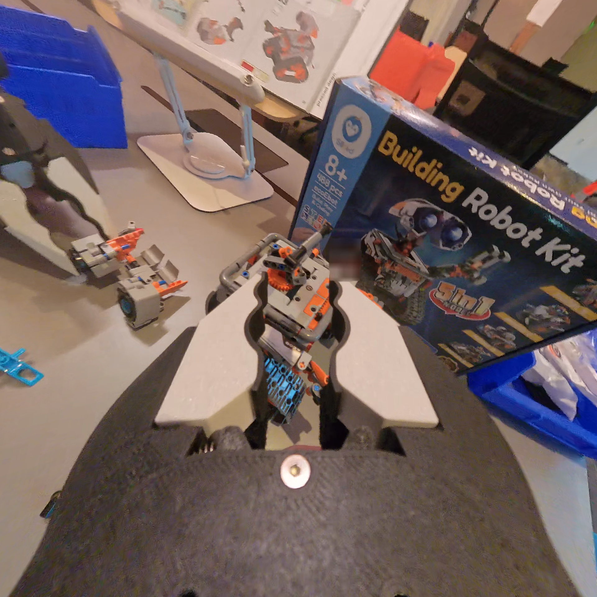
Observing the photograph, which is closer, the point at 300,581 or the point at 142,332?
the point at 300,581

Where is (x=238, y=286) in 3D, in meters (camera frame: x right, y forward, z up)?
(-0.048, 0.202, 0.010)

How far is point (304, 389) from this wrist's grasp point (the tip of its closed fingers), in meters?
0.143

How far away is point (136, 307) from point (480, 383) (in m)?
0.427

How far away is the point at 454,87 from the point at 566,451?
121.6cm

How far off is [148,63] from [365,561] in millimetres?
986

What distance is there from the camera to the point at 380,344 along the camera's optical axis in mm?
85

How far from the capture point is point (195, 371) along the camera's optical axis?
75mm

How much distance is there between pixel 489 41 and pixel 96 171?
1236mm

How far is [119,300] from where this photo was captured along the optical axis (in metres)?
0.259

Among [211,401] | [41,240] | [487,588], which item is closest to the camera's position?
[487,588]

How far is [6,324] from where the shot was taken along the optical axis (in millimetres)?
239

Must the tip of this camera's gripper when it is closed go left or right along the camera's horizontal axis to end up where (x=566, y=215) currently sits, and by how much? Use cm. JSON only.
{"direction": "right", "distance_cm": 21.2}

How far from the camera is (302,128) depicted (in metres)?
2.461

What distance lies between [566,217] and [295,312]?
0.224 m

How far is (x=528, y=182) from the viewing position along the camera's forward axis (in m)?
0.212

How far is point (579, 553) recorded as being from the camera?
270 mm

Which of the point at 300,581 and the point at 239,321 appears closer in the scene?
the point at 300,581

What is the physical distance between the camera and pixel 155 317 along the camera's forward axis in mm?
275

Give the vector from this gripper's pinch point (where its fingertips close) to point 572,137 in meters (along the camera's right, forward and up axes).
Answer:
(5.279, 4.672, 3.078)

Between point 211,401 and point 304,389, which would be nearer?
point 211,401

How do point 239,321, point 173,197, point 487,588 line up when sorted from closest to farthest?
1. point 487,588
2. point 239,321
3. point 173,197

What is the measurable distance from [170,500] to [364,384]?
2.00 inches

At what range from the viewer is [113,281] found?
0.294m

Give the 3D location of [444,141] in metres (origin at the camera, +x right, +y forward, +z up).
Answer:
(0.128, 0.220, 0.138)

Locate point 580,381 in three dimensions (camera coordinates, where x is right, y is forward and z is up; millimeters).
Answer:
(367, 326, -108)

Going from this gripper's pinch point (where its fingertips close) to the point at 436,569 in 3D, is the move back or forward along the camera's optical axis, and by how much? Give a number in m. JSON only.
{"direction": "back", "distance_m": 0.114}
